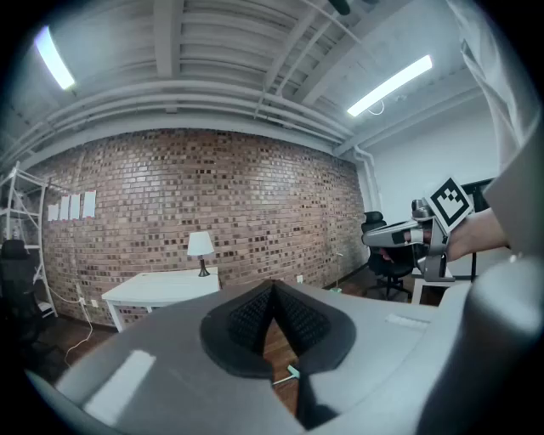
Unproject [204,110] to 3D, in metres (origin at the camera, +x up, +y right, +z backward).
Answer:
(1.430, -0.901, -1.319)

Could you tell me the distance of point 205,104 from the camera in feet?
3.607

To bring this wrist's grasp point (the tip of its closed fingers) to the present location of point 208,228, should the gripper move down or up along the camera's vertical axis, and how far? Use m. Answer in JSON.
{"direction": "down", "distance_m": 0.064}

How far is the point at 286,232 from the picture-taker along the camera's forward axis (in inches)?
63.05

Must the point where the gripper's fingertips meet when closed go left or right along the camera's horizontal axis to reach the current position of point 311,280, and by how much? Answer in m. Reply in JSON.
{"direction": "right", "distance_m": 0.567}

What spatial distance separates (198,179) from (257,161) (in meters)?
0.739

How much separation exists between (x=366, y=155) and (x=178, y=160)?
10.029 feet

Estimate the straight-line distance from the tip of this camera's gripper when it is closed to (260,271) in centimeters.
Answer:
141.7

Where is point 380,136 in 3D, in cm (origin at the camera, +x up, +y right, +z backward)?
(138.4, 187.3, -158.7)

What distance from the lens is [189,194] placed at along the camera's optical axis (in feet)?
3.873

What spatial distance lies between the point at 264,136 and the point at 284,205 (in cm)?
103.1

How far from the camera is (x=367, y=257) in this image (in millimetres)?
2404

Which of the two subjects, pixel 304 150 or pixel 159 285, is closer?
pixel 159 285

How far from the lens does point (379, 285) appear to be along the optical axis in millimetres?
1466

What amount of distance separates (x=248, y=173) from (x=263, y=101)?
0.983 metres

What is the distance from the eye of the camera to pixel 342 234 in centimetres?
206.1

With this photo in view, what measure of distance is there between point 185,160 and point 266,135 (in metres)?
1.132

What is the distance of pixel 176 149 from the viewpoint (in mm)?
1152

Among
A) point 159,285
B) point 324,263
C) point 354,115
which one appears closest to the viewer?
point 159,285

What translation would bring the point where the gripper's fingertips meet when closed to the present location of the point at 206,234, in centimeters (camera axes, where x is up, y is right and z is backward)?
(-9.0, -53.7, -87.5)

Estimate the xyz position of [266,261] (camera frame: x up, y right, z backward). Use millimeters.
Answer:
(-520, -56, -1443)

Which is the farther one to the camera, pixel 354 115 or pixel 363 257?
pixel 363 257

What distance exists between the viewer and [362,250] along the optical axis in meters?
2.327

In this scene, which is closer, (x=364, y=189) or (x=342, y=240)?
(x=342, y=240)

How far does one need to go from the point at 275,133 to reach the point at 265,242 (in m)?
1.584

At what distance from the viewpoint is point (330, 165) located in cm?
216.5

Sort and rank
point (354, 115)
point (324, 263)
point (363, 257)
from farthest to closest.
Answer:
point (363, 257) → point (324, 263) → point (354, 115)
